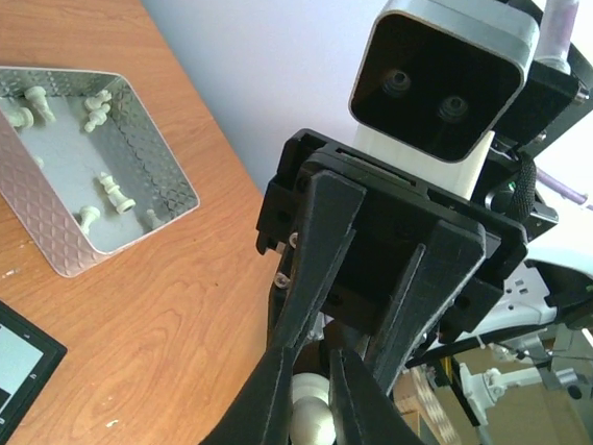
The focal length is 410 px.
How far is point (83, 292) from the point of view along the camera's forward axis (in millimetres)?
355

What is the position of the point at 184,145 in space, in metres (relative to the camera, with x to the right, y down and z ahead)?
(-0.162, -0.112, 0.597)

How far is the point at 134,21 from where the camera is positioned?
627 mm

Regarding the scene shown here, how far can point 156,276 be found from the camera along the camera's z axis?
0.436m

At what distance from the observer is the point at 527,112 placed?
0.117 m

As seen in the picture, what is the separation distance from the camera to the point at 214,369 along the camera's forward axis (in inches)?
17.64

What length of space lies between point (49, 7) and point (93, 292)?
13.73 inches

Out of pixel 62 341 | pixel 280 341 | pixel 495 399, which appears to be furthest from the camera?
pixel 495 399

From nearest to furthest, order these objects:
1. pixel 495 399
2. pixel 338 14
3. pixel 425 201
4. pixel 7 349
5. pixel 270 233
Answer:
1. pixel 425 201
2. pixel 270 233
3. pixel 7 349
4. pixel 338 14
5. pixel 495 399

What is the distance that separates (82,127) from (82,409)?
0.280 metres

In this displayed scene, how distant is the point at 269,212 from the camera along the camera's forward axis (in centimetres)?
18.1

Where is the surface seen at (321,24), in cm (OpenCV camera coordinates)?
(4.3, -33.5, 68.8)

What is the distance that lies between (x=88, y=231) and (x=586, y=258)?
1.440ft

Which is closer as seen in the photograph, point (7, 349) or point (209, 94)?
point (7, 349)

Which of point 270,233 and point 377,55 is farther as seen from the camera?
point 270,233

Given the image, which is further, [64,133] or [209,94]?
[209,94]

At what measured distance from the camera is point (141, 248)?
43.5cm

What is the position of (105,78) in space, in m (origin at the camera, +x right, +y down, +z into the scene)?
(-0.206, -0.156, 0.444)

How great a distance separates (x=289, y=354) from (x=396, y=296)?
0.047 m

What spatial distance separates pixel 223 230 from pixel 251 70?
0.327m

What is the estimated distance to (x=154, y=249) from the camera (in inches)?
17.80

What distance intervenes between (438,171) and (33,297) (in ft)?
1.020

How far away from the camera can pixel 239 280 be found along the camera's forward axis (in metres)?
0.563
